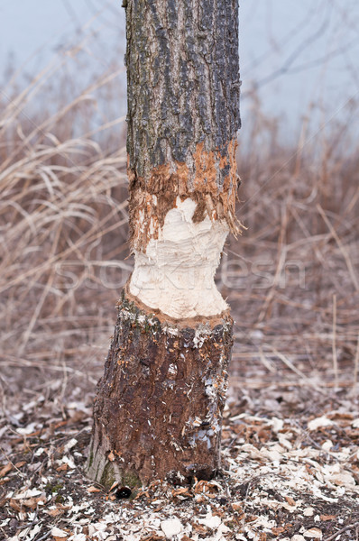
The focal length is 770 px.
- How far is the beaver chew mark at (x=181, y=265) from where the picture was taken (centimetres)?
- 165.9 cm, roughly.
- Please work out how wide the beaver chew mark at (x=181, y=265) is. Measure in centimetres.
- Something like 17.8 cm.
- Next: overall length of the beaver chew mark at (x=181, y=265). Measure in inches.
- Estimated 9.9 in.
